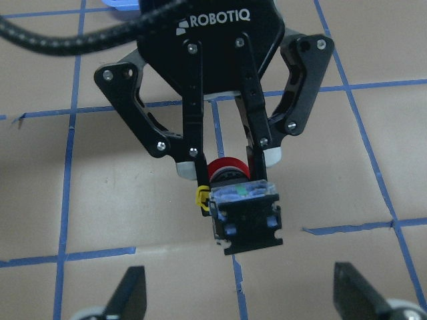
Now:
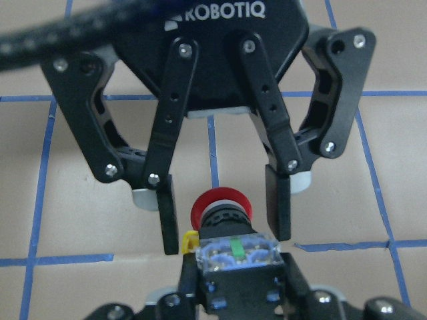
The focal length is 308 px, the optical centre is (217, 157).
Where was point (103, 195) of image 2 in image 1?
[123, 194]
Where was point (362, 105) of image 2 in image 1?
[357, 97]
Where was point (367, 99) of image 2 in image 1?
[363, 91]
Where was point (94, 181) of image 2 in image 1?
[114, 182]
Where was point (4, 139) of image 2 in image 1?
[30, 150]
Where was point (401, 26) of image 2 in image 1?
[390, 21]
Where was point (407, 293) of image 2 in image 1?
[414, 268]
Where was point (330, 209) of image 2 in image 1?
[334, 195]
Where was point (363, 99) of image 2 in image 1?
[358, 91]
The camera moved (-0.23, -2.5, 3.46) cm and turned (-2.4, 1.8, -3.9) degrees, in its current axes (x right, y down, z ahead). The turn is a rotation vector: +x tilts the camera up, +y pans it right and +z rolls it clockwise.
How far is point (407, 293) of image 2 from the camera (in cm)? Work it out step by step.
Same point in image 1: (414, 268)
Lens distortion: small
Corrected for the turn = (414, 268) rotated by (2.4, -1.8, 3.9) degrees = (391, 264)
Parallax in y = 264 - 293 = -29 px
Pixels from centre = 264 - 157 = 107 px
Depth = (focal length · move down - pixels from centre · move ahead) / parallax = (308 · (-2.5) - 107 · 3.46) / (-29) = (-770 - 370.22) / (-29) = -1140.22 / (-29) = 39.3 cm
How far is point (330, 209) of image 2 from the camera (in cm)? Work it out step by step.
Same point in image 1: (334, 195)
Lens distortion: small
Corrected for the turn = (334, 195) rotated by (2.4, -1.8, 3.9) degrees = (320, 189)
Parallax in y = 189 - 209 = -20 px
Pixels from centre = 189 - 157 = 32 px
Depth = (focal length · move down - pixels from centre · move ahead) / parallax = (308 · (-2.5) - 32 · 3.46) / (-20) = (-770 - 110.72) / (-20) = -880.72 / (-20) = 44.0 cm
